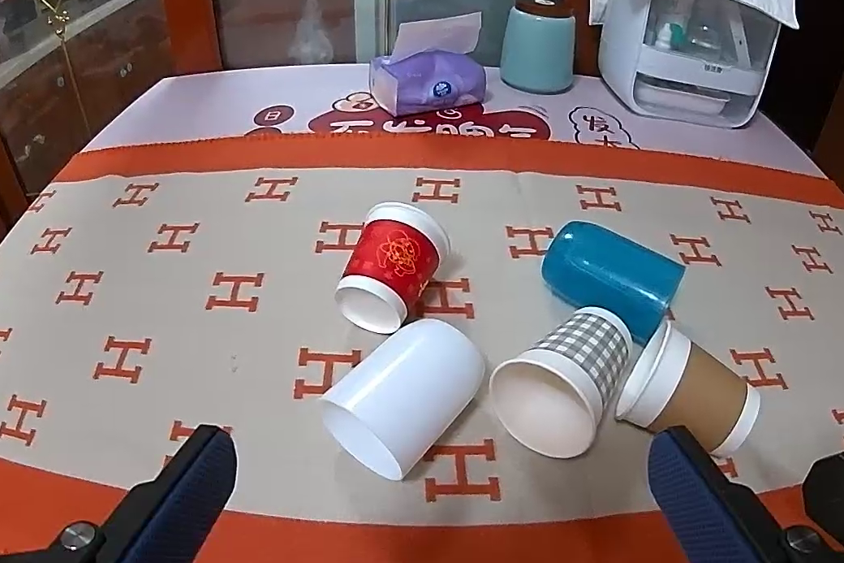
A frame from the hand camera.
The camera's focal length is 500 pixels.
**Select the object that is smaller in real life: the purple tissue pack at 432,78 or the red paper cup at 401,247.**
red paper cup

**Find the red paper cup at 401,247 in the image. Is the blue plastic cup at 595,265 to the right or left of it?**
right

**Find the white plastic cup at 406,393 in the image. Is the blue plastic cup at 595,265 to the right or left of it?**
right

**Is the blue plastic cup at 595,265 farther from the camera or closer to it than the purple tissue pack at 432,78?**
closer

